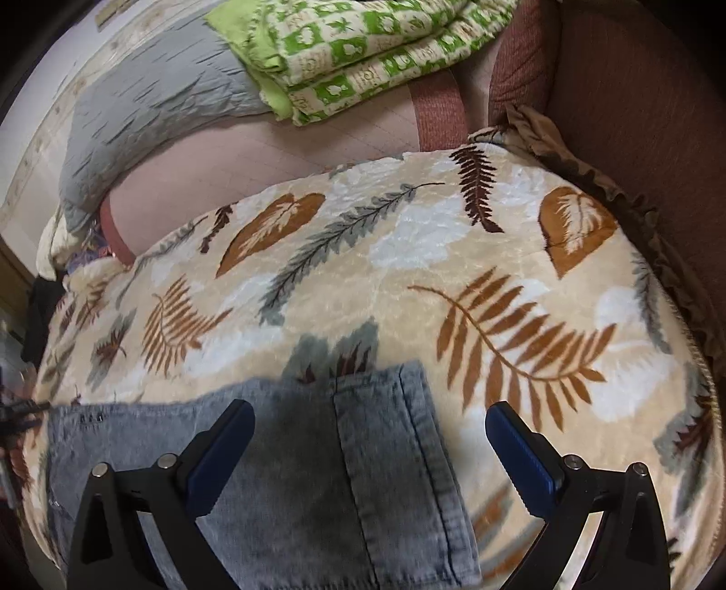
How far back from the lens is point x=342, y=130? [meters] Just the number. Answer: 0.352
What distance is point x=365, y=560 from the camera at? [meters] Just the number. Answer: 0.125
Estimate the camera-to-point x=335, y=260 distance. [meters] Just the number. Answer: 0.278
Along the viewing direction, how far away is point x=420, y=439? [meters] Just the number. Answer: 0.167
